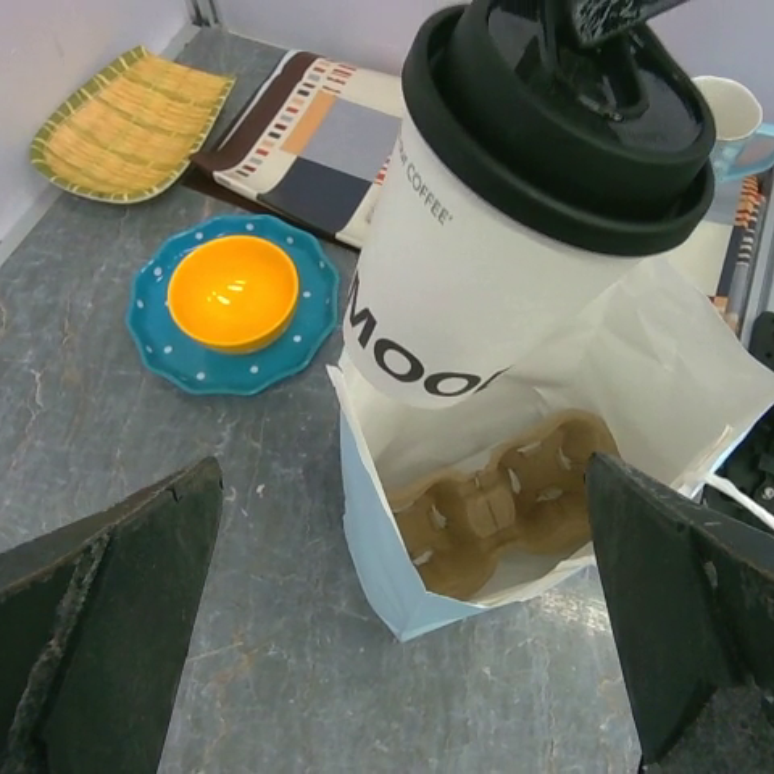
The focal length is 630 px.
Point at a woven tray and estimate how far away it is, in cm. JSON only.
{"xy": [126, 133], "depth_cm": 69.4}
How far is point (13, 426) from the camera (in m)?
0.560
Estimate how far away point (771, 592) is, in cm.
7.3
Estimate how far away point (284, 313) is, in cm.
53.5
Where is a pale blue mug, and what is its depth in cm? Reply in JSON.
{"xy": [749, 145], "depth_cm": 61.6}
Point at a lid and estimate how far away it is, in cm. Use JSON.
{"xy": [584, 141], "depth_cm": 13.6}
